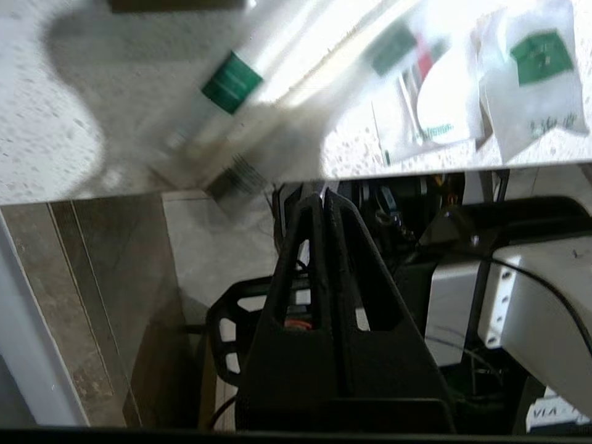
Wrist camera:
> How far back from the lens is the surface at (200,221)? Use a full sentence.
The surface at (200,221) has a depth from the camera of 47.6 in.
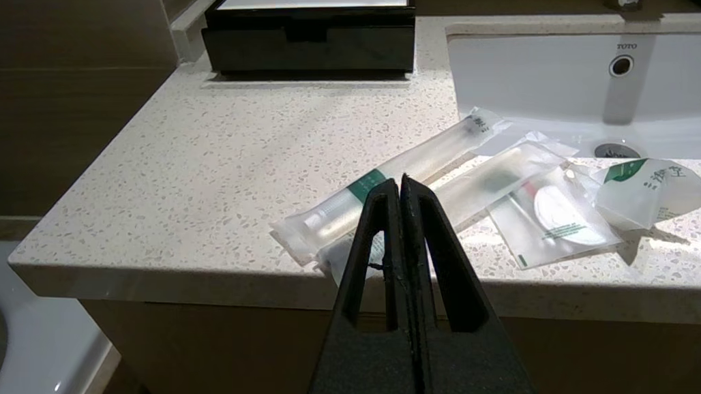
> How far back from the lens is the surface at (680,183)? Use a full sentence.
The surface at (680,183) has a depth from the camera of 10.3 in.
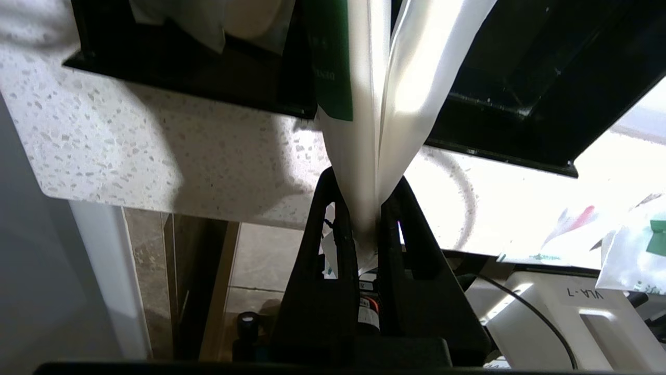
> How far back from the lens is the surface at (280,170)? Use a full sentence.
The surface at (280,170) has a depth from the camera of 8.6 in.
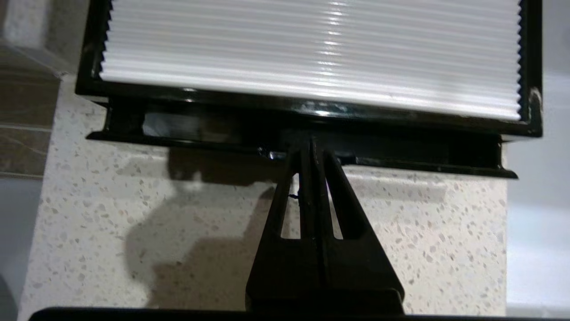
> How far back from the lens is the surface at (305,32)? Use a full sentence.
The surface at (305,32) has a depth from the camera of 5.4 in.
